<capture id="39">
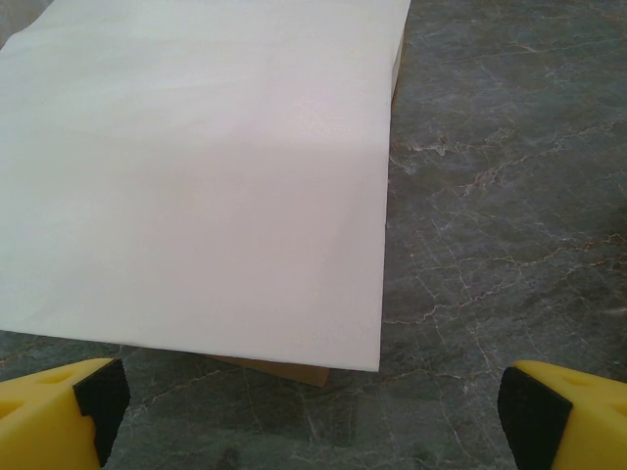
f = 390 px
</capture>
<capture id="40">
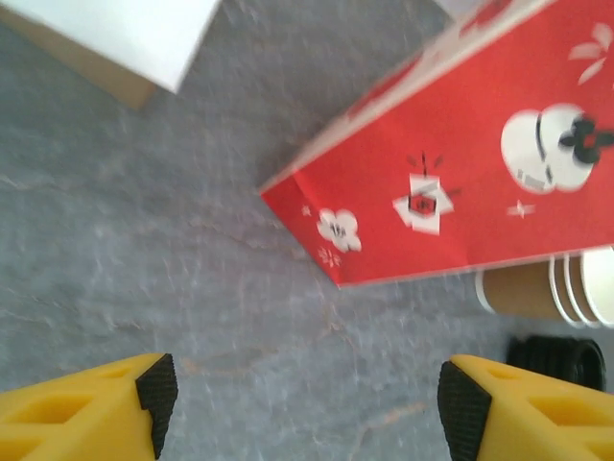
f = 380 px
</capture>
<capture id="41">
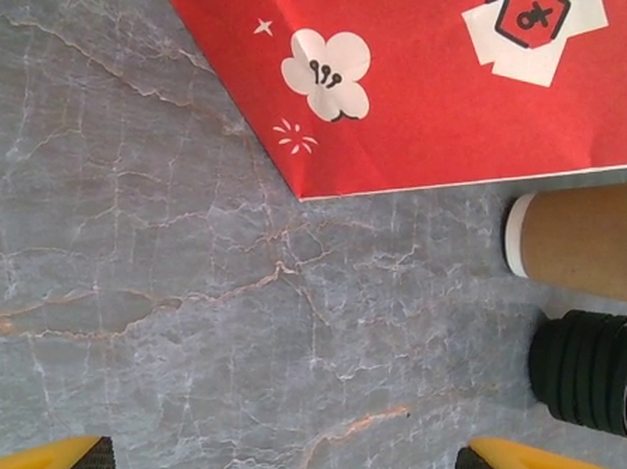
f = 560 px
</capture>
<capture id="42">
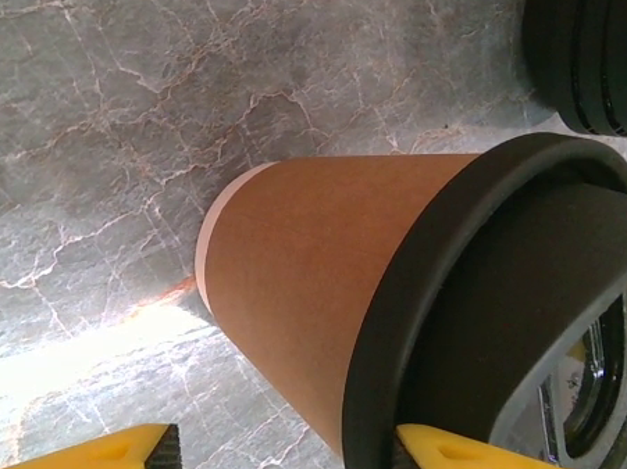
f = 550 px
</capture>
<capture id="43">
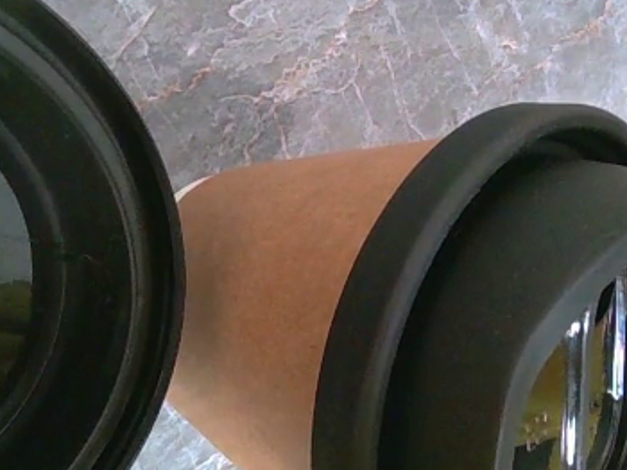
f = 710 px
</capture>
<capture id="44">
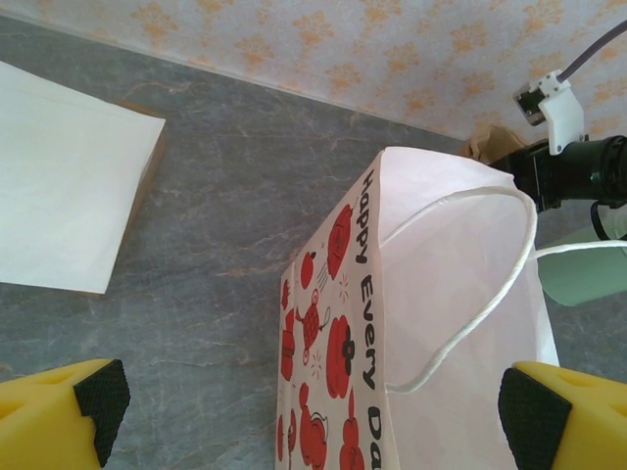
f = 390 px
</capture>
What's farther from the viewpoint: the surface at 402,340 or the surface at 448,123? The surface at 448,123.
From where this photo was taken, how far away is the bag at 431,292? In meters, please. About 0.362 metres.
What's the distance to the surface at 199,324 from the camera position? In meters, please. About 0.420 metres.
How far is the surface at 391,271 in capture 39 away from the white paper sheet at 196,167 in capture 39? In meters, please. About 0.097 metres.
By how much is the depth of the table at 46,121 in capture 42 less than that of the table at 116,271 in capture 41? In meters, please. 0.073 metres.
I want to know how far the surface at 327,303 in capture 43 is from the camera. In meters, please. About 0.101 metres.
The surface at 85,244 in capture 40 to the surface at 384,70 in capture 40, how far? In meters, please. About 0.352 metres.
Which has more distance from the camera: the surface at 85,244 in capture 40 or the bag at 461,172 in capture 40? The surface at 85,244 in capture 40.
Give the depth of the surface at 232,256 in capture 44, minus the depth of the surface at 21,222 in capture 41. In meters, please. 0.284 metres.
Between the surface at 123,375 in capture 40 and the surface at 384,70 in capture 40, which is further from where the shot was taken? The surface at 384,70 in capture 40.
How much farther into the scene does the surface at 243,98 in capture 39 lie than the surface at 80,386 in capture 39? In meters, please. About 0.088 metres.
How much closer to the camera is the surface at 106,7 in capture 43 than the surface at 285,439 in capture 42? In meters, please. 0.052 metres.
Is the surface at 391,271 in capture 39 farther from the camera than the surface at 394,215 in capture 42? Yes.
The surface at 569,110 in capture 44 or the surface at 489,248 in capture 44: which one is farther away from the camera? The surface at 569,110 in capture 44.
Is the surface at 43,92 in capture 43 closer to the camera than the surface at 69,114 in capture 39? Yes.
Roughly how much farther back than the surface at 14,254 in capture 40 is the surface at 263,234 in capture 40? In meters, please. About 0.090 metres.
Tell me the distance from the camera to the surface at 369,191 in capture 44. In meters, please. About 0.250 metres.
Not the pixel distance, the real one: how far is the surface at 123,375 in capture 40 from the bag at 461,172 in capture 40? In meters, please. About 0.170 metres.
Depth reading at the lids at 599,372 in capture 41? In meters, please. About 0.399 metres.
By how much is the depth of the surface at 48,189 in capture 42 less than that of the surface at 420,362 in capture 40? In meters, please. 0.241 metres.
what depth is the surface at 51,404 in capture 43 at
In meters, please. About 0.110 metres.
